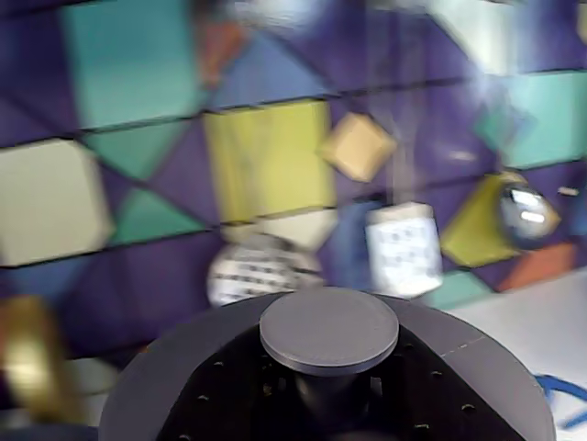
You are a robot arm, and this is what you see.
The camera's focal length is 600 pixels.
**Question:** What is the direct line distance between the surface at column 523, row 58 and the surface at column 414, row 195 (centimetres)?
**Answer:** Straight line: 10.2 centimetres.

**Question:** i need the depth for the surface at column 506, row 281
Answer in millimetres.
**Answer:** Depth: 390 millimetres.

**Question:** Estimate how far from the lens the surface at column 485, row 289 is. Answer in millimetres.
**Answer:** The depth is 386 millimetres.

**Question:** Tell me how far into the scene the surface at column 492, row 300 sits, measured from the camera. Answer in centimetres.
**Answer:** 38.4 centimetres, roughly.

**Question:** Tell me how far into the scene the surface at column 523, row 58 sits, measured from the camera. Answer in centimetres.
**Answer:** 34.0 centimetres or so.

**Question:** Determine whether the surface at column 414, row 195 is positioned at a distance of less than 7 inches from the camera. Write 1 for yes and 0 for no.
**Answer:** 0

